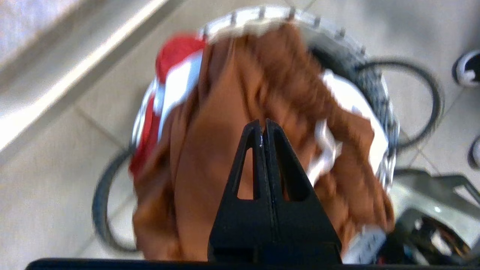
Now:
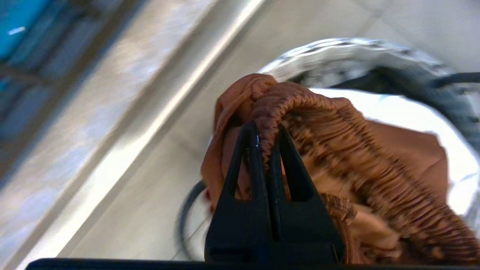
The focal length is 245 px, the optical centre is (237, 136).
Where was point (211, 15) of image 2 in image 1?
out of view
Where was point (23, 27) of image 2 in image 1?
out of view
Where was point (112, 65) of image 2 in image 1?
out of view
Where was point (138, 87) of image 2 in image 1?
[30, 31]
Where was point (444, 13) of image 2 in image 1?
[348, 25]
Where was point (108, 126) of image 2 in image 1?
out of view
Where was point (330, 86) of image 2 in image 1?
hidden
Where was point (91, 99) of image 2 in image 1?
out of view
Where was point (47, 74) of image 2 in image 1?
out of view
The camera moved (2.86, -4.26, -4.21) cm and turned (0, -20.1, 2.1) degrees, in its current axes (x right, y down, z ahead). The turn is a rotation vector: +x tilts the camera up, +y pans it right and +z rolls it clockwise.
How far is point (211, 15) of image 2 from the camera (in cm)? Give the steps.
Match in image 1: out of view, so can't triangulate
Depth by eye: about 43.4 cm
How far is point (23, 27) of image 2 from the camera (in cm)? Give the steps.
Match in image 1: out of view, so can't triangulate
Depth by eye: about 33.1 cm
